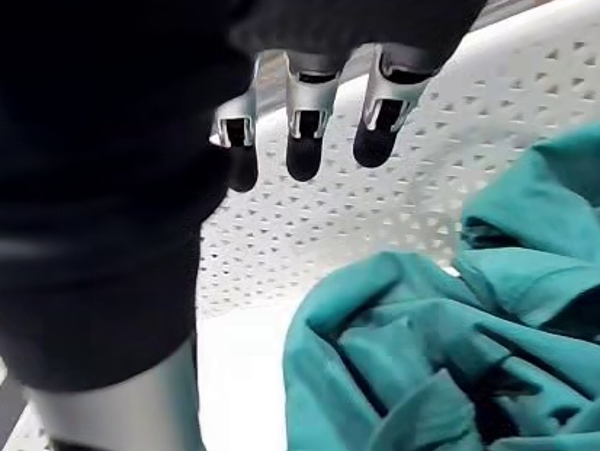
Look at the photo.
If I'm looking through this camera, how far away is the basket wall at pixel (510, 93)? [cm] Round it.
21 cm
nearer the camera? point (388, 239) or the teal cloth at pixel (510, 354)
the teal cloth at pixel (510, 354)
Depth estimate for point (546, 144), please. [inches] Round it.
8 in
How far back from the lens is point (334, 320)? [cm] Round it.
24 cm
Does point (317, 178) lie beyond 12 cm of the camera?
yep
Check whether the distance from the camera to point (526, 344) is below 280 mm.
yep
